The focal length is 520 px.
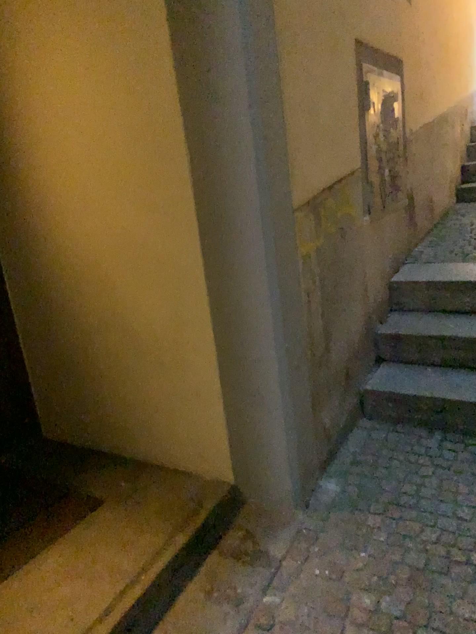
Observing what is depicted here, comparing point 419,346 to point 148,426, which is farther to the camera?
point 419,346

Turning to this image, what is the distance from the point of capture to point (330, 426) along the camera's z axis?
216 cm

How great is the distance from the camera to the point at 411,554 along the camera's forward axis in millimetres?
1653

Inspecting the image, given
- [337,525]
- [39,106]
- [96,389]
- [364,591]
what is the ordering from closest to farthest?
[364,591] < [337,525] < [39,106] < [96,389]

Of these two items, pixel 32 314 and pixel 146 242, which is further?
pixel 32 314

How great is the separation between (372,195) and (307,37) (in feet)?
3.04

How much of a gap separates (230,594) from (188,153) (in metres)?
1.37

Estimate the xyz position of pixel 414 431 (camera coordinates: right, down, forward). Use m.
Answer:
(0.79, 0.54, 2.33)

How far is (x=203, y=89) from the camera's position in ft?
5.25

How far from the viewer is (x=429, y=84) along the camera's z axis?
11.8ft

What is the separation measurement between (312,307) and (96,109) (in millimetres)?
1044

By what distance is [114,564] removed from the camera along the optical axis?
1658 mm

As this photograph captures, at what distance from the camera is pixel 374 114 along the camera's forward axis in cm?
257

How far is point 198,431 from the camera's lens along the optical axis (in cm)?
201

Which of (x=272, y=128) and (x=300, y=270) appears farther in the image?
(x=300, y=270)

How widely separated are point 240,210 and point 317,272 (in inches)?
19.3

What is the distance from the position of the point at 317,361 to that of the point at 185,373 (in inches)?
19.9

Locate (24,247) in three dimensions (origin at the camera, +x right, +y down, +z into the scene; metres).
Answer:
(-0.91, -0.27, 2.26)

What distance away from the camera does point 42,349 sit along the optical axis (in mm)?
2379

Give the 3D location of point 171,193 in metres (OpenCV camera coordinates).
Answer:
(-0.22, -0.39, 1.75)

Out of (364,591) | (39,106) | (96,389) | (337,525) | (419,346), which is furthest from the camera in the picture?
(419,346)

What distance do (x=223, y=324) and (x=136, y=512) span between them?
30.0 inches

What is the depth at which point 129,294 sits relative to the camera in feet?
6.56
